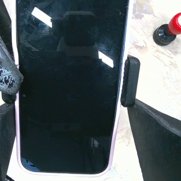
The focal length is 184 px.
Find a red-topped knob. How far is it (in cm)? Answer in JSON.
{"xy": [176, 25], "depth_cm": 31.7}
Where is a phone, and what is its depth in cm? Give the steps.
Location: (72, 75)
Edge pixels: (24, 78), (128, 78)
Apparent size = 128 - 24 = 104 px
Real size ~ 6.9 cm
Distance = focal length * real size / apparent size = 184 * 6.9 / 104 = 12.2 cm
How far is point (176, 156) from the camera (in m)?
0.08
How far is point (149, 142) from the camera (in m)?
0.11
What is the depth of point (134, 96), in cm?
12.4
